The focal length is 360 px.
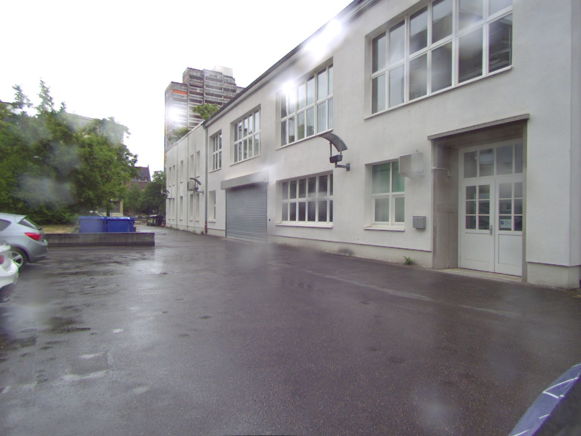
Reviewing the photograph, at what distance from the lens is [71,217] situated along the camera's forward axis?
20475 mm

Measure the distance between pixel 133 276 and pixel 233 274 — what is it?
2463mm

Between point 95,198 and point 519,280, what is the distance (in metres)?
22.8

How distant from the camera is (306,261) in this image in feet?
37.8

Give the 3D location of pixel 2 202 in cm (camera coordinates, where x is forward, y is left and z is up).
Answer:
(1879, 1587, 83)

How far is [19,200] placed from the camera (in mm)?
19462

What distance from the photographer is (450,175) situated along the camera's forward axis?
33.7 ft

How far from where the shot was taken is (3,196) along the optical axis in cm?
1841

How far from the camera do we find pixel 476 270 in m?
9.81

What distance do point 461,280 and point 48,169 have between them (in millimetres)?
22075

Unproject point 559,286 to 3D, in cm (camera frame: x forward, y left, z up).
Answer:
(767, -538, -131)

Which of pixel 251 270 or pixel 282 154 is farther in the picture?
pixel 282 154

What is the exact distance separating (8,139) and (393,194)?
2271cm

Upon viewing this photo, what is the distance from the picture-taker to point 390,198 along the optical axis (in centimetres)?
1197

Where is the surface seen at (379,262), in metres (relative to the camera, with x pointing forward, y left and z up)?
(11.14, -2.68, -1.30)

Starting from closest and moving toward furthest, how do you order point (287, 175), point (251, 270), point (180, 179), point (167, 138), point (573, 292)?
point (573, 292)
point (251, 270)
point (287, 175)
point (180, 179)
point (167, 138)

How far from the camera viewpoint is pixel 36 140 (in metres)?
19.7

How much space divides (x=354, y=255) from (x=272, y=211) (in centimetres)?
652

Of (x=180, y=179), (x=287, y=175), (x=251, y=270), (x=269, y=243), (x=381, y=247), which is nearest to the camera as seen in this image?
(x=251, y=270)

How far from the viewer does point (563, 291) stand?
735cm

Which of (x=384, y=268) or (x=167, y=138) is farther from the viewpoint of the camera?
(x=167, y=138)

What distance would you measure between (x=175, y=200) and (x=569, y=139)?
34339mm

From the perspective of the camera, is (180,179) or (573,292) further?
(180,179)
